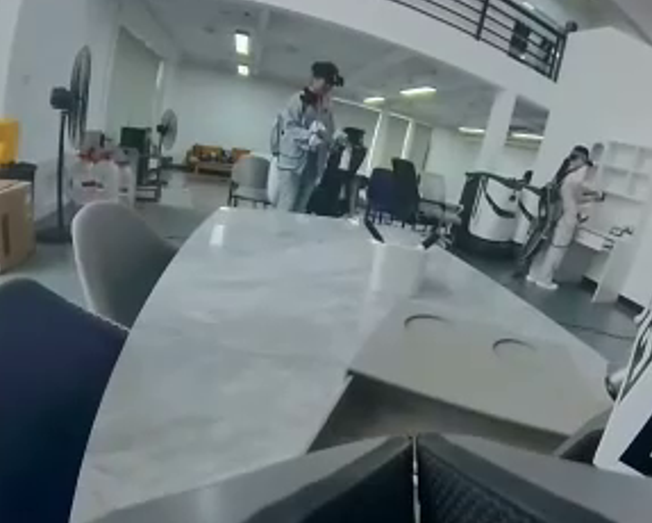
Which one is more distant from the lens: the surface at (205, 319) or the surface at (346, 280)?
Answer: the surface at (346, 280)
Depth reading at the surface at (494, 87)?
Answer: approximately 13.2 feet
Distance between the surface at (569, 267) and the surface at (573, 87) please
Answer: approximately 8.5 feet
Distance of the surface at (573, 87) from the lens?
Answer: approximately 11.9 feet
